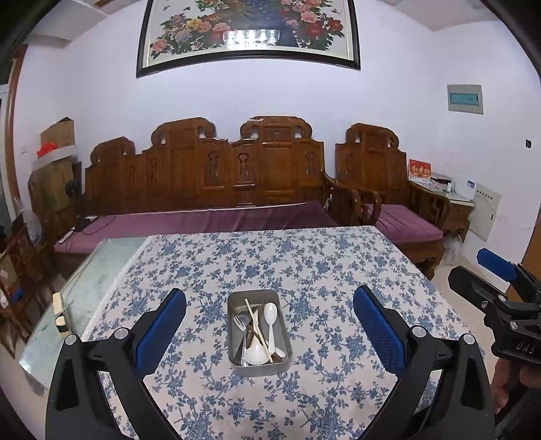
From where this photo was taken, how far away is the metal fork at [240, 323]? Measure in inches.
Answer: 17.9 inches
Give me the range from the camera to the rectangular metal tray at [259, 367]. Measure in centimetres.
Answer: 32.2 centimetres
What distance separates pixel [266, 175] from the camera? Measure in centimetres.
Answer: 146.7 centimetres
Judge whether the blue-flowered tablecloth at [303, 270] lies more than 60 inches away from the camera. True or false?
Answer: false
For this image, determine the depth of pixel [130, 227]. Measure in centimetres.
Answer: 118.6 centimetres
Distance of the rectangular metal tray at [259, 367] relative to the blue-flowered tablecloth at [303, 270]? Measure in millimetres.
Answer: 379 millimetres
